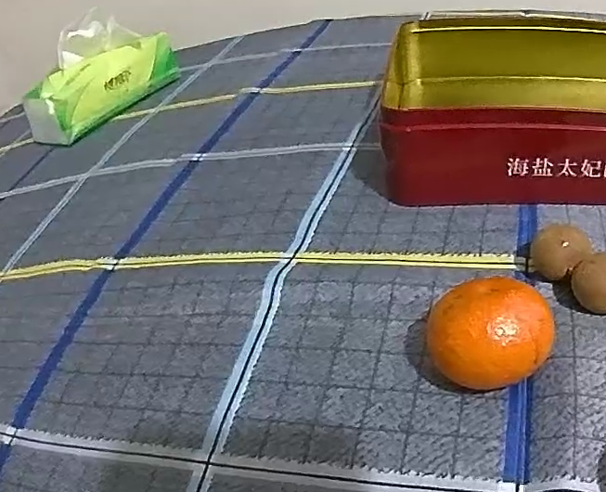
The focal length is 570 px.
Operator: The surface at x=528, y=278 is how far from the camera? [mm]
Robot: About 223 millimetres
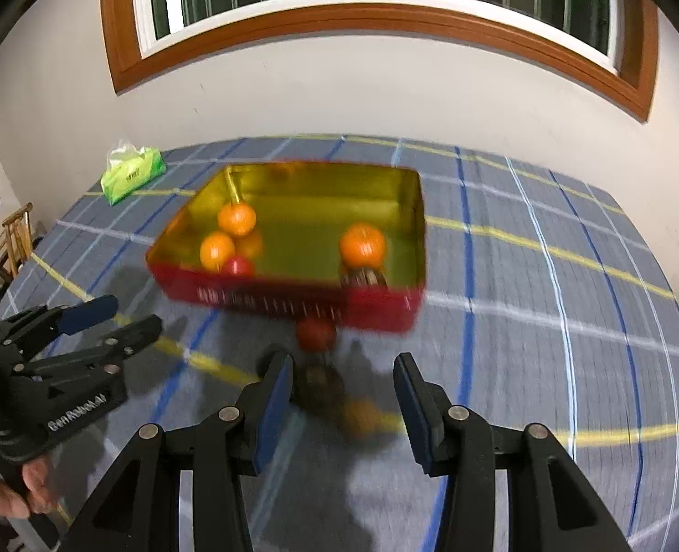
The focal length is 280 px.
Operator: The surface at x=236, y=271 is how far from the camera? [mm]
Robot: About 223 millimetres
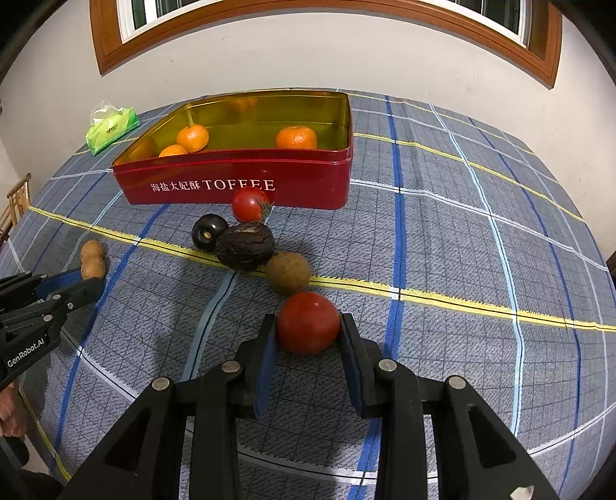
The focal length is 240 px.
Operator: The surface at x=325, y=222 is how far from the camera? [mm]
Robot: About 175 millimetres
